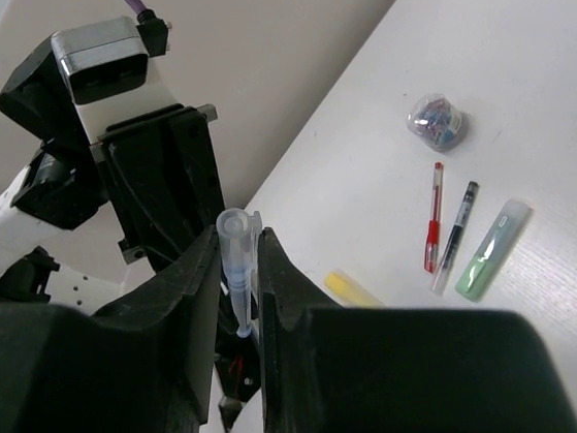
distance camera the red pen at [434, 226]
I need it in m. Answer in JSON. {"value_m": 0.507}
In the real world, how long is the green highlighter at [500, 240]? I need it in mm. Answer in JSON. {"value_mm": 119}
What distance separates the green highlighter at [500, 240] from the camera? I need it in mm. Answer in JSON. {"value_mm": 434}
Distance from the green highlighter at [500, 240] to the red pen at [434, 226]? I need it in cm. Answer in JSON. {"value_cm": 8.3}
